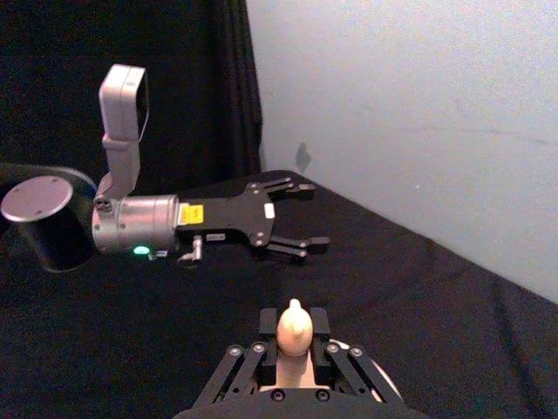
the spot at (190, 50) z-depth: 85.2 cm
the spot at (165, 120) distance from lens: 87.8 cm
the spot at (355, 153) distance to camera: 64.1 cm
extra depth of the spot at (407, 277) over the spot at (120, 181): 16.2 cm
depth of the spot at (499, 305): 38.7 cm
distance camera to the spot at (534, 51): 34.9 cm
distance from the spot at (120, 181) to the spot at (407, 277): 36.0 cm
